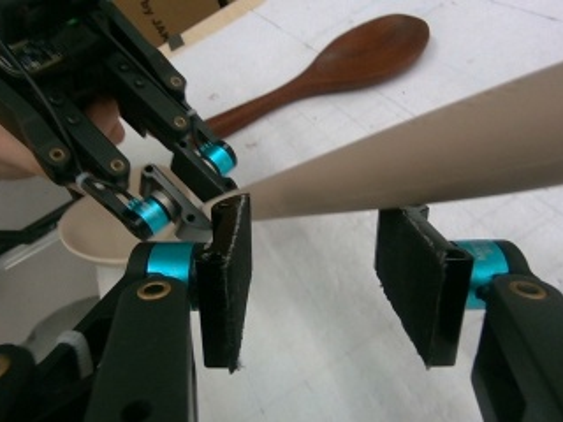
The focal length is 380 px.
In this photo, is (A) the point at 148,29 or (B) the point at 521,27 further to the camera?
(A) the point at 148,29

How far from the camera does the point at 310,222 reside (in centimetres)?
23.7

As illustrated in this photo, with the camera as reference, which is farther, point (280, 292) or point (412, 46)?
point (412, 46)

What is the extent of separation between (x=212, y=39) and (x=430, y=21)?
248 millimetres

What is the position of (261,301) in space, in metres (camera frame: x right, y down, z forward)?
(-0.011, 0.051, 0.215)

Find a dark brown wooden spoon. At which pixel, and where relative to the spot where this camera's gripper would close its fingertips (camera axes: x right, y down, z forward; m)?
(361, 53), offset (0.058, -0.135, 0.201)

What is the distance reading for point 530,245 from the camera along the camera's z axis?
0.184 metres

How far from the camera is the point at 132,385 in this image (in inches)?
1.84

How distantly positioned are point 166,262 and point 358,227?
0.527ft

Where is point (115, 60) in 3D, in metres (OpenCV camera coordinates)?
(-0.079, -0.071, 0.179)

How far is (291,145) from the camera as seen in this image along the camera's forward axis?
0.944 feet

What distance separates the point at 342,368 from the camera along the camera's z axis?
17.9 cm

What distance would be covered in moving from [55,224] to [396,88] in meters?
1.543

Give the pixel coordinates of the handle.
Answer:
(474, 150)

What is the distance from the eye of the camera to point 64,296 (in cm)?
123.8

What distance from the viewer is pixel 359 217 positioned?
0.745 feet

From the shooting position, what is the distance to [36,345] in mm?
319

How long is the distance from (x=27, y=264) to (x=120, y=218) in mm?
1532
